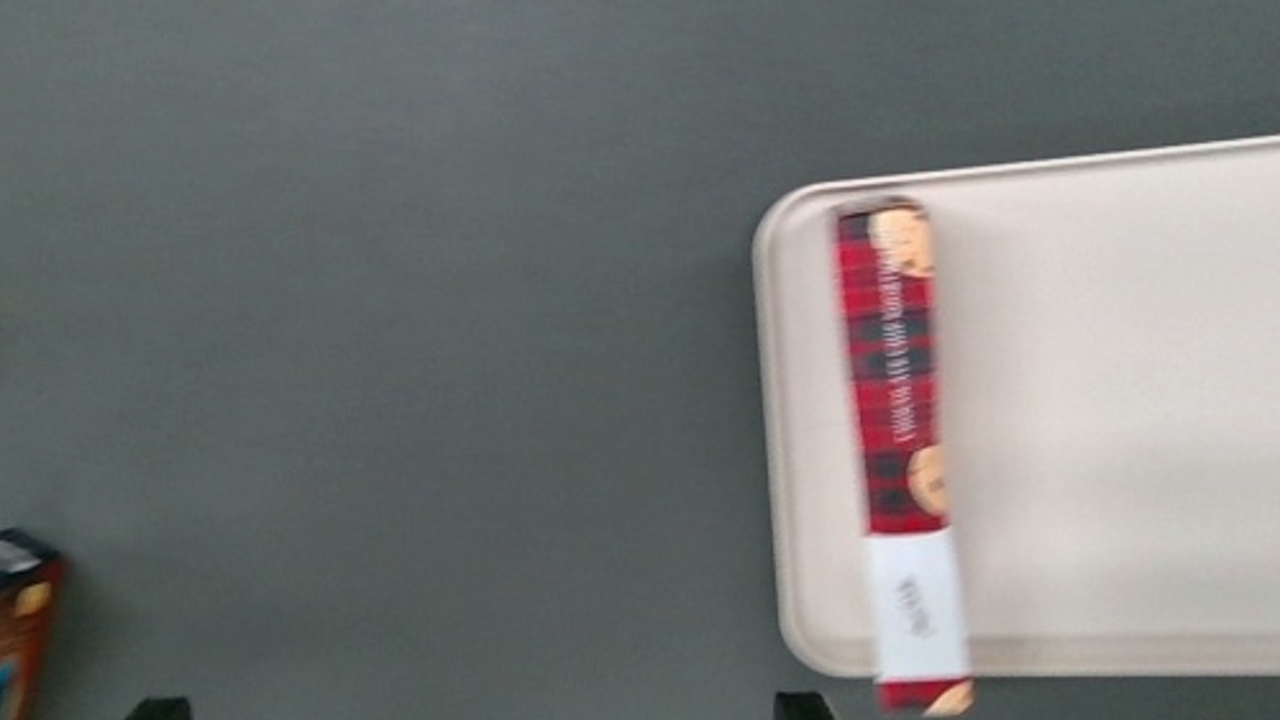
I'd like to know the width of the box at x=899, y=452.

Looks like 3.4cm.

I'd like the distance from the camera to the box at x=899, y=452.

43.5cm, roughly.

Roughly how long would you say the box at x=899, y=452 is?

23.4cm.

